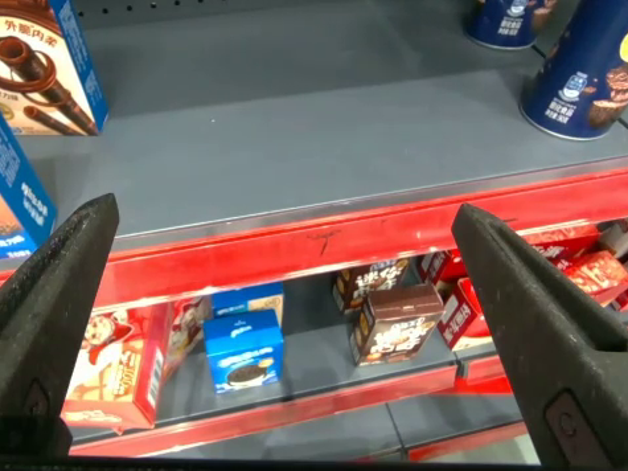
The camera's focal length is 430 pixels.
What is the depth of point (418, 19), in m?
0.45
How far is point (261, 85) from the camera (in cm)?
38.9
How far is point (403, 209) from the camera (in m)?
0.31
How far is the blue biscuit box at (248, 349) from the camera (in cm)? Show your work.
Physical span ≈ 9.6 cm
Edges: (207, 357), (282, 343)
Span in the image = sqrt((282 - 207)^2 + (357 - 343)^2) = 76 px
Depth = focal length * physical span / span in the image = 430 * 9.6 / 76 = 54.3 cm
